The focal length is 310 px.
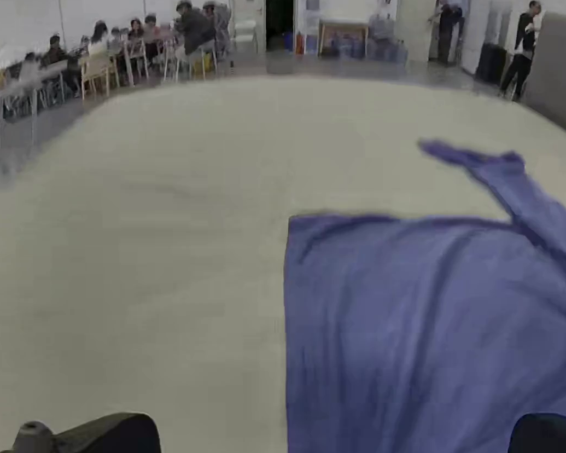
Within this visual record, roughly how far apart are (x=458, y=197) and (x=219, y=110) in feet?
2.42

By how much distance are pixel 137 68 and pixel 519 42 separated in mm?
6120

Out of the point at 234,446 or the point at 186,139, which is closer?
the point at 234,446

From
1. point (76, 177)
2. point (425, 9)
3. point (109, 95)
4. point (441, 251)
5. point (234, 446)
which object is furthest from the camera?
point (425, 9)

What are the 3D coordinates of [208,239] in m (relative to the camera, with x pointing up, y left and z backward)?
(-0.017, 0.101, -0.416)

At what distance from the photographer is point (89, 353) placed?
0.28 metres

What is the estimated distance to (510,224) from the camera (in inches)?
16.03

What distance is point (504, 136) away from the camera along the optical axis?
0.76 m

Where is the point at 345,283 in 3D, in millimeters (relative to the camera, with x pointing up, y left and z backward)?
(-63, -69, -334)

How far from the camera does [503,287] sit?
308 millimetres

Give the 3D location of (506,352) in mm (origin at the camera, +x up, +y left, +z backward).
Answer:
(-124, -224, -240)

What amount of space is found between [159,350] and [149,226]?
0.728 ft

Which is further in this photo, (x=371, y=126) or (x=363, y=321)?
(x=371, y=126)

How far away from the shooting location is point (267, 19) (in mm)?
6026

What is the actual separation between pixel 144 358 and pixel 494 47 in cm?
661.8

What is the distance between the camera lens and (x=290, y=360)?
26.7 centimetres

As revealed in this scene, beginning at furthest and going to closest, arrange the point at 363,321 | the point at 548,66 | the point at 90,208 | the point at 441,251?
the point at 548,66 > the point at 90,208 > the point at 441,251 > the point at 363,321

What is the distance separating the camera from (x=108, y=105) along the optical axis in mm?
1240

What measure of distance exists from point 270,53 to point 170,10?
253.4 cm

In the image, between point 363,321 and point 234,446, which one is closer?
point 234,446

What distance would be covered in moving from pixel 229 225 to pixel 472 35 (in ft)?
24.51

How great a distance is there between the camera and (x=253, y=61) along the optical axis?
5356 millimetres

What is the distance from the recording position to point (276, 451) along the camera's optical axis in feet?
0.66
